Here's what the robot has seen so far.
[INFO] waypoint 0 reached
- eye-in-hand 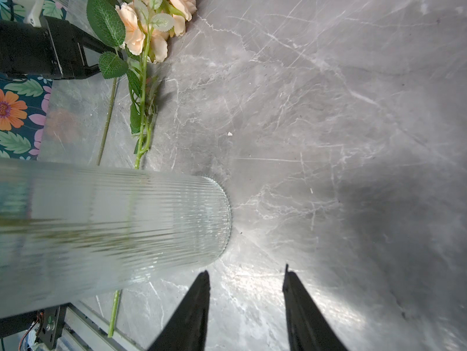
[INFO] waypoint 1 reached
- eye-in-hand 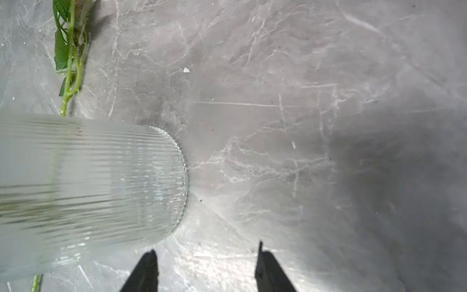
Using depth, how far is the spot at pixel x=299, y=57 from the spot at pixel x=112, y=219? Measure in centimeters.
That's roughly 14.5 centimetres.

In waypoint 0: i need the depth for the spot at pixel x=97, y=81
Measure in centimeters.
That's 42.0 centimetres.

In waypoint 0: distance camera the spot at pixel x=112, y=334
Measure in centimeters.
It's about 27.2 centimetres away.

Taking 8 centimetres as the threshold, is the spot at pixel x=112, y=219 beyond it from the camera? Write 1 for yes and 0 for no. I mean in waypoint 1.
1

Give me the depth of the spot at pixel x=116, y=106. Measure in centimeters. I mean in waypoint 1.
I'd estimate 23.4 centimetres.

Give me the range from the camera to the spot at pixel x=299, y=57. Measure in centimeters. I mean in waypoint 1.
It's about 16.6 centimetres away.

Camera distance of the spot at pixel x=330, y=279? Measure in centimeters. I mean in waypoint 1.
Somewhere near 15.4 centimetres.

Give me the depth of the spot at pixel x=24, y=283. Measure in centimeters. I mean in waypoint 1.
I'd say 27.3 centimetres.

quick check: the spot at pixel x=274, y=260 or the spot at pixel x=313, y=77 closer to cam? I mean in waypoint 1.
That would be the spot at pixel x=274, y=260.

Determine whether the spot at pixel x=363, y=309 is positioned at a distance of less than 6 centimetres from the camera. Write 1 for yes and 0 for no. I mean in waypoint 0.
0

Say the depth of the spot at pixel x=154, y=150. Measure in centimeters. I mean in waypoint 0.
27.8 centimetres or so.

